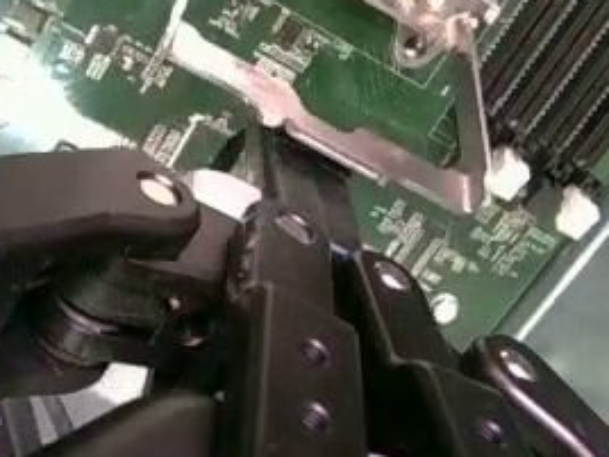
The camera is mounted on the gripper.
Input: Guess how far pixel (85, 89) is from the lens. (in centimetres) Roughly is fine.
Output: 20 centimetres
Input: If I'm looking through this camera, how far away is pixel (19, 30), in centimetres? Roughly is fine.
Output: 19 centimetres
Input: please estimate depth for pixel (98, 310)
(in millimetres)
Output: 104 millimetres
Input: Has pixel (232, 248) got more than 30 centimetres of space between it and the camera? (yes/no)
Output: no
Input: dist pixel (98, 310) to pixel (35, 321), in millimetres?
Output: 8 millimetres
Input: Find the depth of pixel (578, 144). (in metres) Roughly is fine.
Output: 0.22 metres
